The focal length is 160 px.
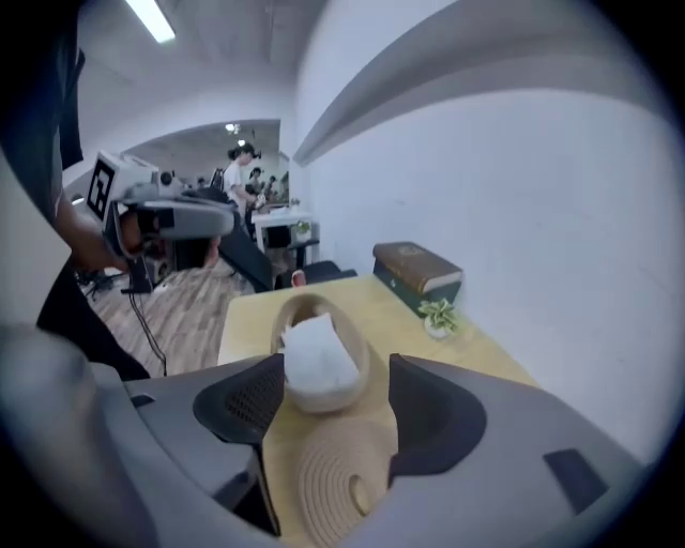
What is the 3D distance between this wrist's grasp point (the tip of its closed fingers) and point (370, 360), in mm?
222

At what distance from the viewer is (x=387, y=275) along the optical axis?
0.478 m

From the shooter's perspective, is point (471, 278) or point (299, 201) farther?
point (299, 201)

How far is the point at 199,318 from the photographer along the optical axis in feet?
3.930

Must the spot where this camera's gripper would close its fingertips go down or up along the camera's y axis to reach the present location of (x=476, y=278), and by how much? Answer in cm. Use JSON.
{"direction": "up", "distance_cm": 4.1}

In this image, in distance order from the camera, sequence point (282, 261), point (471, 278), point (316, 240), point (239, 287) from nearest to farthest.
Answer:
point (471, 278) → point (316, 240) → point (239, 287) → point (282, 261)

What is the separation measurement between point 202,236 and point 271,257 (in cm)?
250.8

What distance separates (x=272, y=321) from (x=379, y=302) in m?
0.282

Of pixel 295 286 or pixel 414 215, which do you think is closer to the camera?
pixel 414 215

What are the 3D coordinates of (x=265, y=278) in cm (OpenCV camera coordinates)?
(-38.1, 2.3, 76.4)

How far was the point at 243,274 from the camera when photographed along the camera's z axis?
608 millimetres

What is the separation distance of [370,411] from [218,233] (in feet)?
1.012

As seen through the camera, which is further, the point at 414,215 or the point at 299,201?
the point at 299,201

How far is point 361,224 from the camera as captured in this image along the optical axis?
887 mm

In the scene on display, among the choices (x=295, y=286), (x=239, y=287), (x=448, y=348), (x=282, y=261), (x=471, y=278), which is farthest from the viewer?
(x=282, y=261)

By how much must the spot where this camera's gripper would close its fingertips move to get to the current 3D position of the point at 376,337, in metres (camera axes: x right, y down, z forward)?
(0.080, 0.085, 0.229)

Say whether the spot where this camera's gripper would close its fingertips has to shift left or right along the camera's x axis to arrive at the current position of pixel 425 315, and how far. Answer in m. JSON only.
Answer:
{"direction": "right", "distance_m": 0.212}

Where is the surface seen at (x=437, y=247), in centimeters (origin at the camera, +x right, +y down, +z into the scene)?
(29.8, -8.3, 46.6)

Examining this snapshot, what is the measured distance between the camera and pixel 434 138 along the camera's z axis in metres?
0.373

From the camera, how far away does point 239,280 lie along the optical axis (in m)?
1.805

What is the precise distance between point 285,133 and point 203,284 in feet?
7.906

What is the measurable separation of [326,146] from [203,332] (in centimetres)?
189.2

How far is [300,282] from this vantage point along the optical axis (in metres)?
0.972

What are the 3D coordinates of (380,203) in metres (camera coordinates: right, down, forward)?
(0.172, -0.319, 0.693)

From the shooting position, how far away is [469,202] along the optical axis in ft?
1.114

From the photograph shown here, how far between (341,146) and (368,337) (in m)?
1.157

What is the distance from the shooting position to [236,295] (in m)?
1.552
